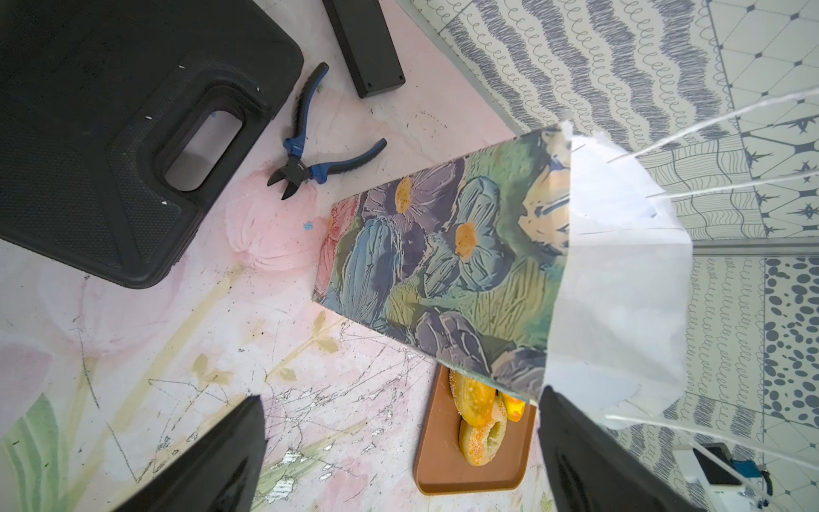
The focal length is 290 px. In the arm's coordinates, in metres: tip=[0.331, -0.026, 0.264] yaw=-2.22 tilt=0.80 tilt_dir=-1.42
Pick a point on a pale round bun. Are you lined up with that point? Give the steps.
Pale round bun: pixel (482, 440)
Where the gripper would land if lowered vertically: (265, 318)
Offset right in the picture ~ 0.287 m
Offset up in the picture ~ -0.186 m
Picture right, in the arm's axes = (cos(yaw), sin(yaw)) = (cos(-2.22), sin(-2.22)) = (-0.605, -0.797)
Picture up, in the arm's axes = (-sin(yaw), cos(yaw)) = (0.797, -0.605)
Move = offset right * picture right + offset up * picture up = 0.287 * (-0.605, -0.797) + (-0.186) * (0.797, -0.605) = (-0.322, -0.116) m
New position = tip + move = (0.331, -0.026) + (-0.322, -0.116) = (0.009, -0.142) m
Distance to move = sqrt((-0.322)**2 + (-0.116)**2) = 0.342 m
Lined up (within 0.02 m)? 0.342 >= 0.02, so no
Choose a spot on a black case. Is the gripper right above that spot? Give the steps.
Black case: pixel (117, 75)
Where the gripper would land if lowered vertically: (265, 318)
Offset right in the picture ~ -0.106 m
Offset up in the picture ~ 0.167 m
Picture right, in the arm's axes = (cos(yaw), sin(yaw)) = (cos(-2.22), sin(-2.22)) = (-0.605, -0.797)
Picture up, in the arm's axes = (-sin(yaw), cos(yaw)) = (0.797, -0.605)
Move = offset right * picture right + offset up * picture up = -0.106 * (-0.605, -0.797) + 0.167 * (0.797, -0.605) = (0.197, -0.017) m
New position = tip + move = (0.331, -0.026) + (0.197, -0.017) = (0.528, -0.043) m
Distance to move = sqrt(0.197**2 + (-0.017)**2) = 0.198 m
Lined up (within 0.02 m)? 0.198 >= 0.02, so no
